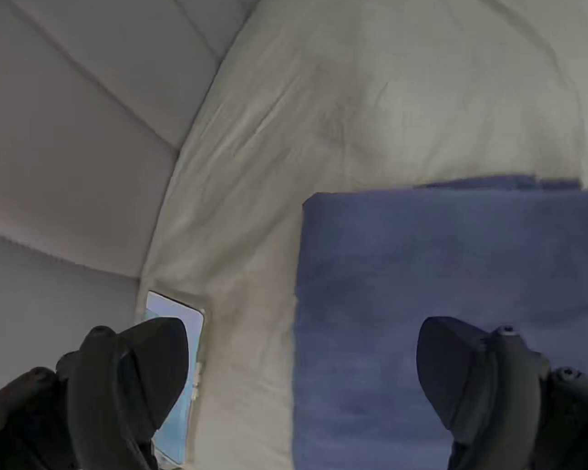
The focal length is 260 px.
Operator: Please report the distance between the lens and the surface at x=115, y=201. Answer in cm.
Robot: I'd estimate 23.0 centimetres.
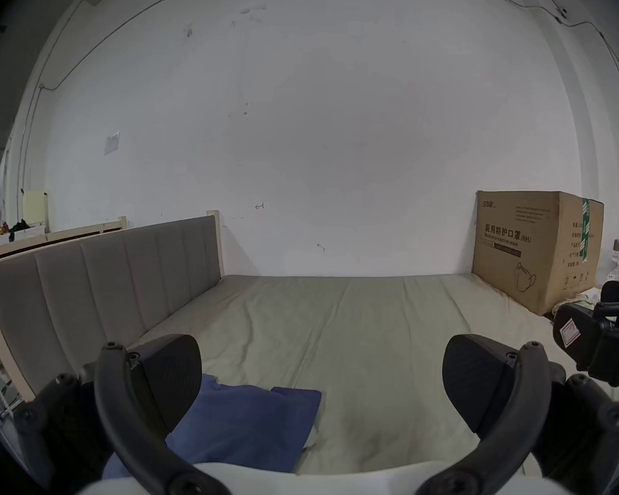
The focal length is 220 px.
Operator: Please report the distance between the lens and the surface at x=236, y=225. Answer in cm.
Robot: I'd estimate 117.4 centimetres.
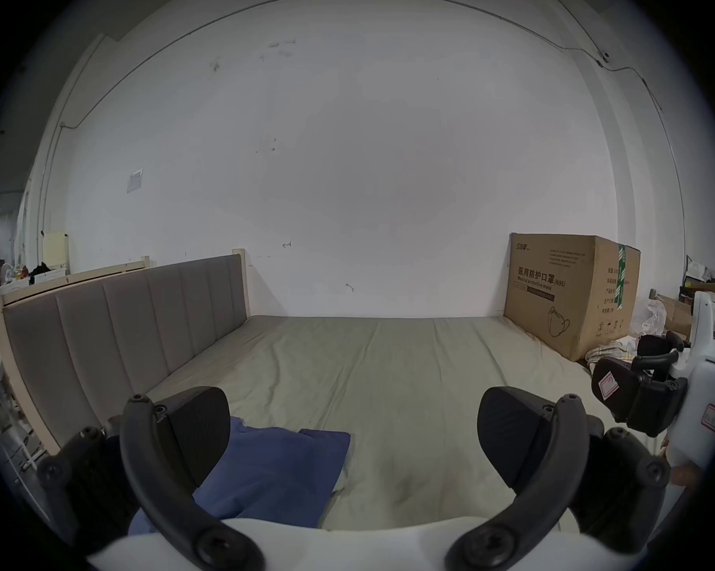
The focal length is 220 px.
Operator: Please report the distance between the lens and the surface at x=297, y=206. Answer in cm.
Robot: I'd estimate 107.2 centimetres.
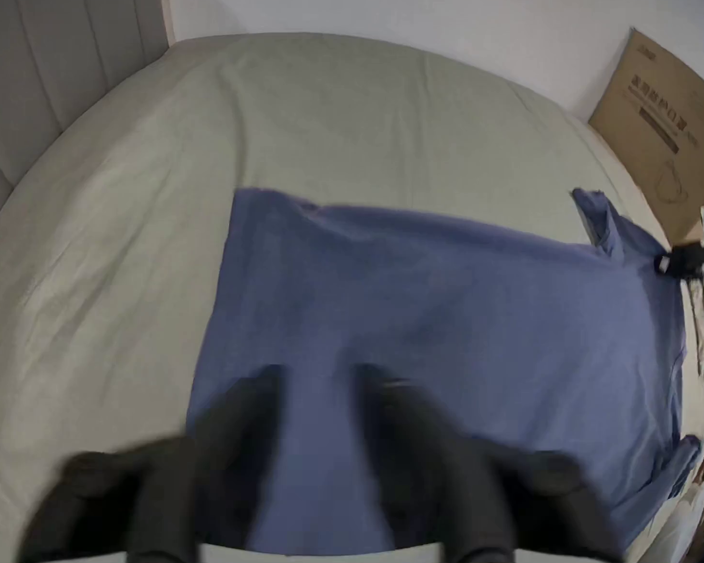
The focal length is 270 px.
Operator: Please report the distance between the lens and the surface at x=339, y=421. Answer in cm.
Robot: I'd estimate 15.0 centimetres.
